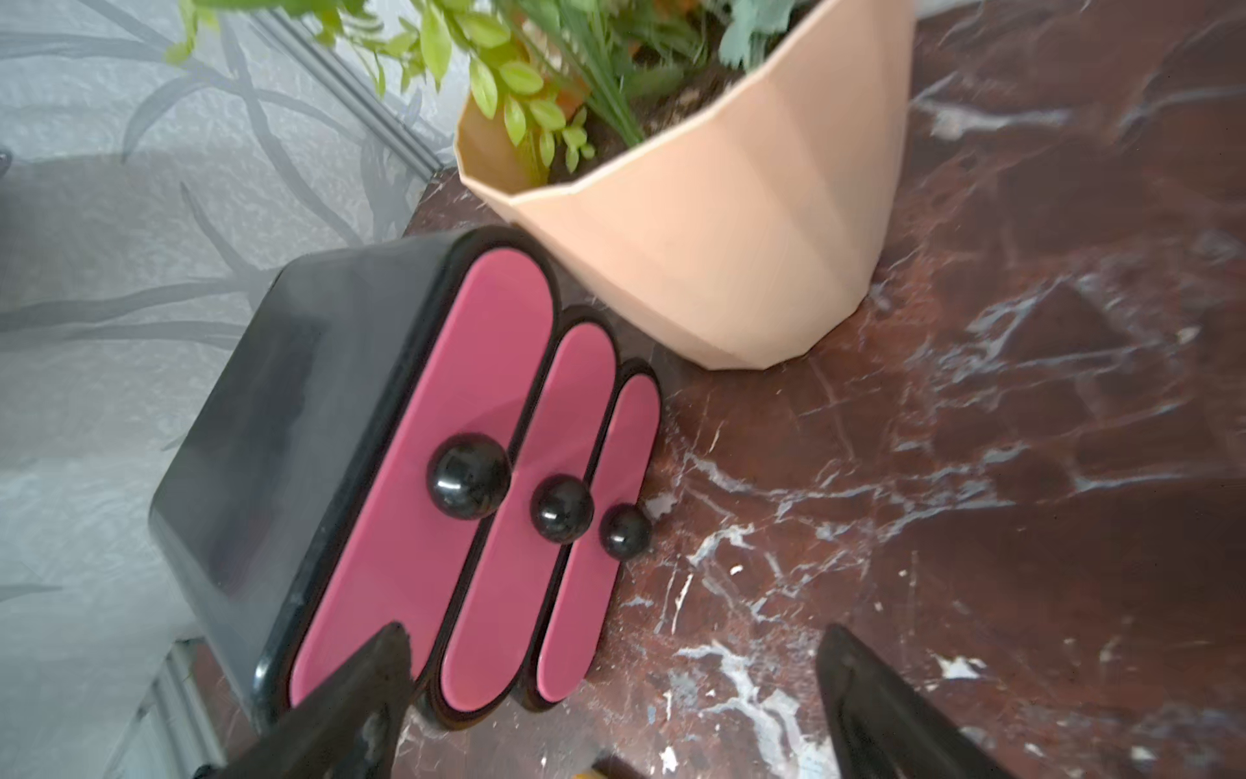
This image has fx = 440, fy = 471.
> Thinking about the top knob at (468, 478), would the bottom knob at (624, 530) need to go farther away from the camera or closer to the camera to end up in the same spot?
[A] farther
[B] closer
B
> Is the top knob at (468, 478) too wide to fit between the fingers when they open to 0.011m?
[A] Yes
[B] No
A
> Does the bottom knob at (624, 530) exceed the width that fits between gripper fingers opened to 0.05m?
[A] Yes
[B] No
B
